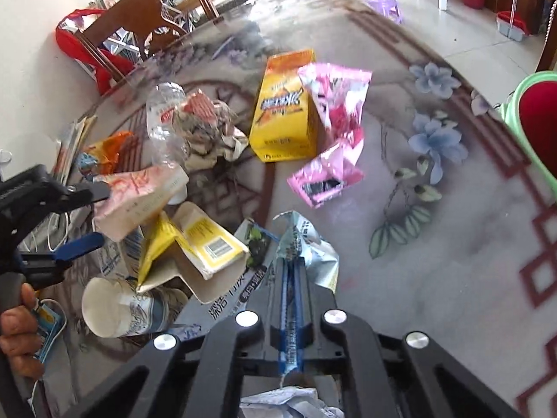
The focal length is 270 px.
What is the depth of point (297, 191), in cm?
19.1
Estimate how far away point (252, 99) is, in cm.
31.6
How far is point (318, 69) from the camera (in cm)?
22.6
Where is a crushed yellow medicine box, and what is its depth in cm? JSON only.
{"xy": [286, 118], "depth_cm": 23.0}
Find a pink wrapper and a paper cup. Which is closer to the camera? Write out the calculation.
Pink wrapper: at (322, 178), depth: about 18.3 cm
Paper cup: at (114, 310), depth: about 14.8 cm
Compare the depths: 14.8 < 18.3
Answer: paper cup
